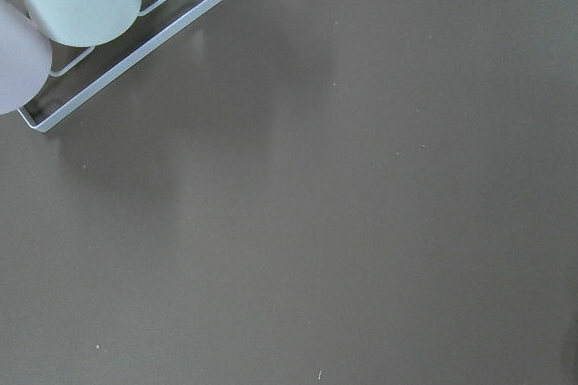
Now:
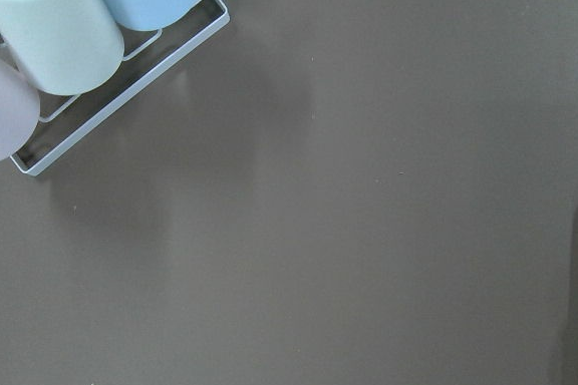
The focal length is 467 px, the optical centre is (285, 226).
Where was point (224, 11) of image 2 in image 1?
out of view
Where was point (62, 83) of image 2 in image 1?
[77, 34]
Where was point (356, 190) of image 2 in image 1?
[374, 162]
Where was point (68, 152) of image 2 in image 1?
[79, 110]
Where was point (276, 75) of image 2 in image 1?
[297, 38]
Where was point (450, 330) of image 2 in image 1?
[462, 309]
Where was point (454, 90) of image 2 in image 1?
[481, 62]
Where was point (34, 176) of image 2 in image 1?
[43, 133]
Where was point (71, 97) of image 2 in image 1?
[85, 50]
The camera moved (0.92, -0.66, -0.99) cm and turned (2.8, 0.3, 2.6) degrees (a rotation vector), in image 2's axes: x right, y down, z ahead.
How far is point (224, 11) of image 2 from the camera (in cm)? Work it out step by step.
Same point in image 1: out of view, so can't triangulate
Estimated depth: about 41.3 cm
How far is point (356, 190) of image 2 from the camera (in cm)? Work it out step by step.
Same point in image 1: (374, 162)
Lens distortion: small
Corrected for the turn = (374, 162) rotated by (-2.8, -0.3, -2.6) degrees = (369, 181)
Disparity in x = 369 - 356 = 13 px
Pixels from centre = 369 - 285 = 84 px
Depth = (focal length * move right - pixels from centre * move ahead) / disparity = (467 * 0.92 - 84 * (-0.99)) / 13 = (429.64 - (-83.16)) / 13 = 512.8 / 13 = 39.4 cm
